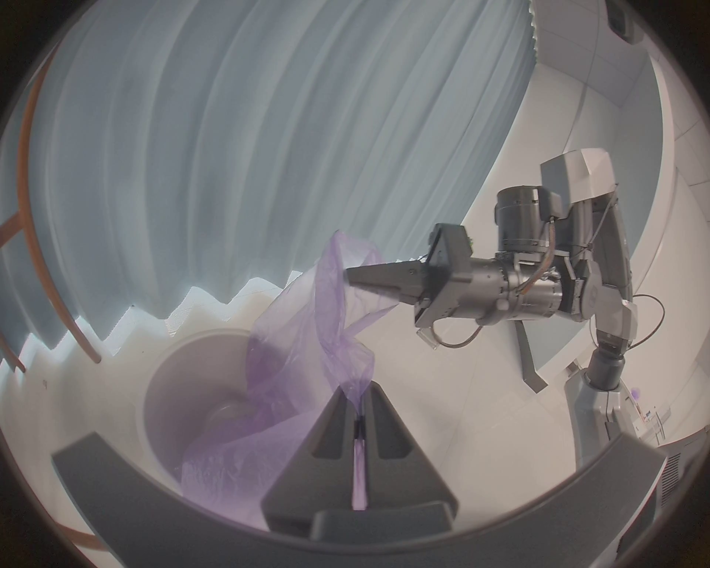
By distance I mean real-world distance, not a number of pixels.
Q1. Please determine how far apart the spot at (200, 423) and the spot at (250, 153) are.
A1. about 54.9 cm

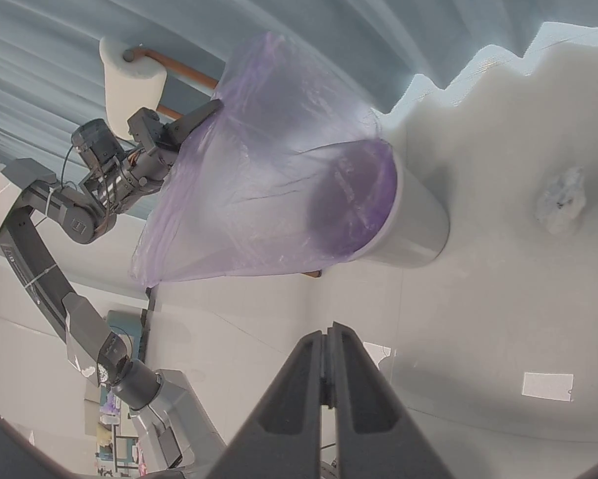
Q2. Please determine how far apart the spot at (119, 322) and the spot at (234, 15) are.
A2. about 448.2 cm

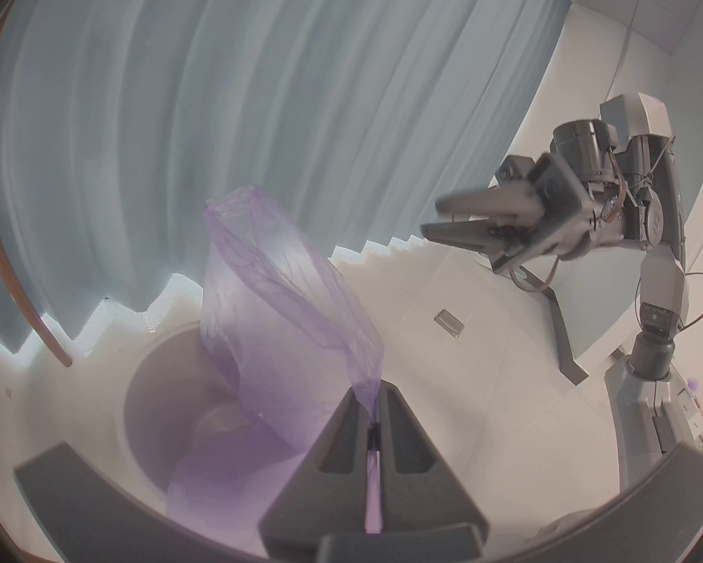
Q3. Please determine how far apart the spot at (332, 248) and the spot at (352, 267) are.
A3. about 12.0 cm

